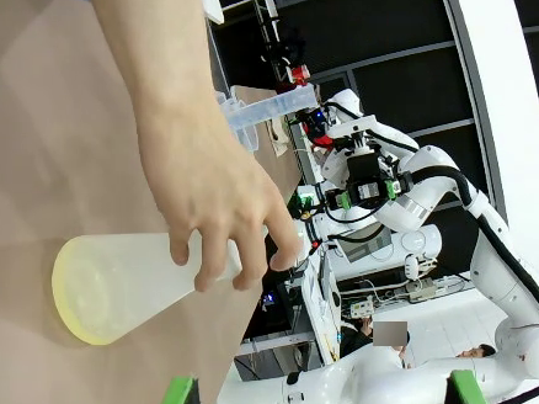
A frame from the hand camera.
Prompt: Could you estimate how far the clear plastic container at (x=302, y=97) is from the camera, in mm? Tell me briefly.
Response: Around 640 mm.

